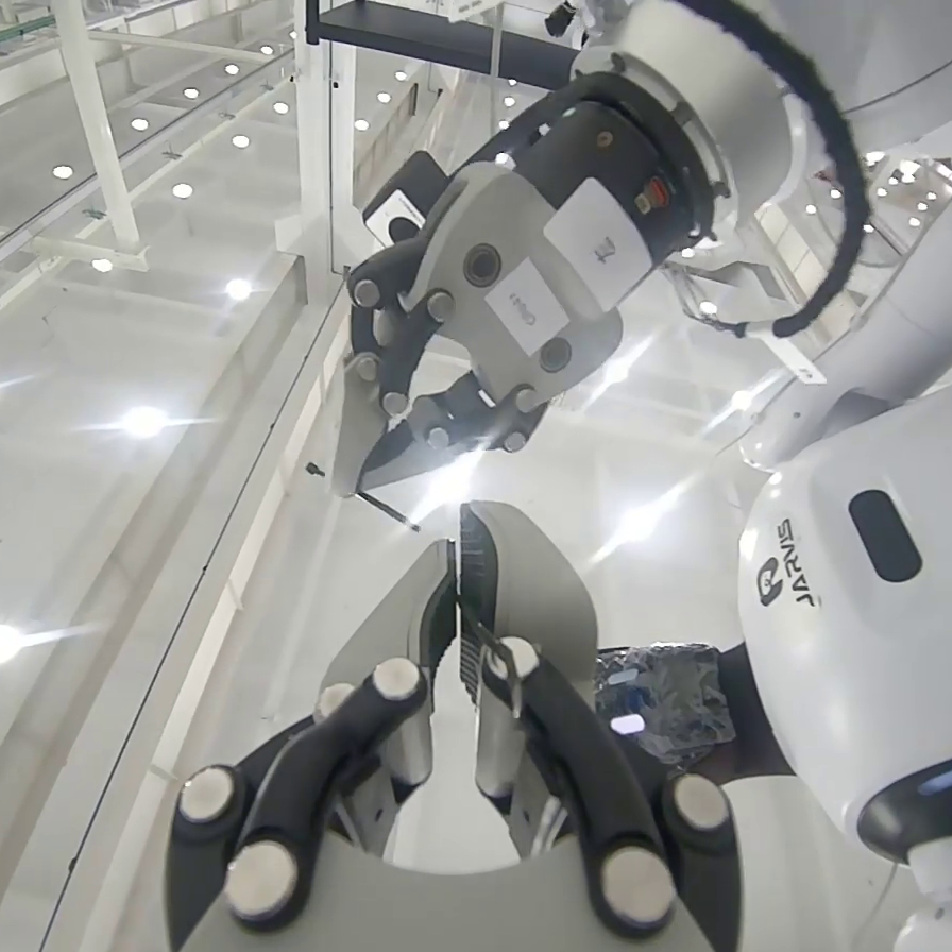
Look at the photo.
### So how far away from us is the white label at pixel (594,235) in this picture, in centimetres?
approx. 15.3 cm

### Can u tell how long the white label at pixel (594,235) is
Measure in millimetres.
approx. 34 mm

